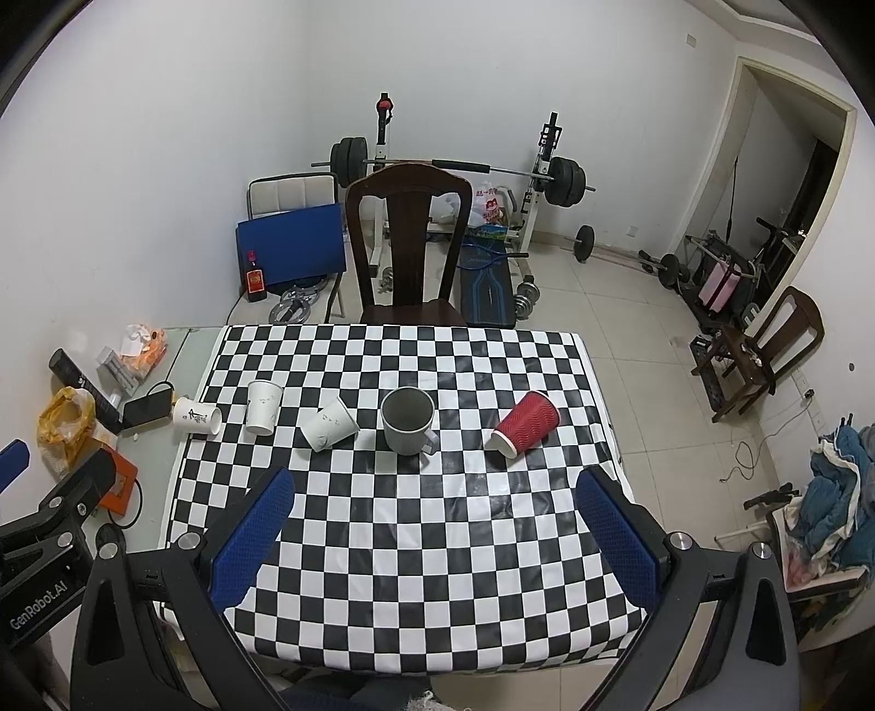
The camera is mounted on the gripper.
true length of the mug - 11.1cm
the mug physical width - 7.8cm
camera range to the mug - 54.8cm
